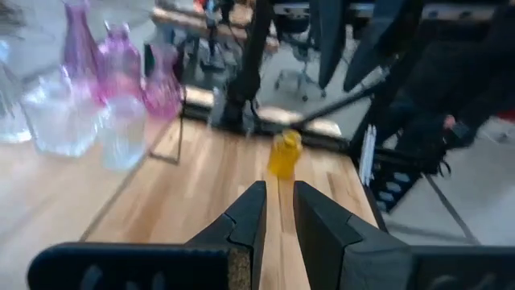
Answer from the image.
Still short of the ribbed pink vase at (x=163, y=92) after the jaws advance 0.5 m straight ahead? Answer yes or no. No
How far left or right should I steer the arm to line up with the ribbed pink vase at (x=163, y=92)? Left: 16.1 cm
